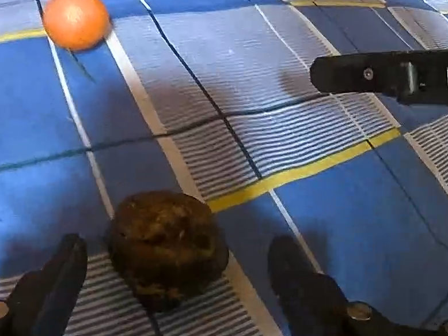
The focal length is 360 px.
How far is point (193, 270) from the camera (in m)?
0.124
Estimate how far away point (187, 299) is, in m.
0.126
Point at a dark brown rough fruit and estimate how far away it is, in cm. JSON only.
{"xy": [169, 249], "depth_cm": 12.4}
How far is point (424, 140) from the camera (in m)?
0.223
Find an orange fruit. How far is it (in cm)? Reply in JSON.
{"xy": [76, 19], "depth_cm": 19.3}
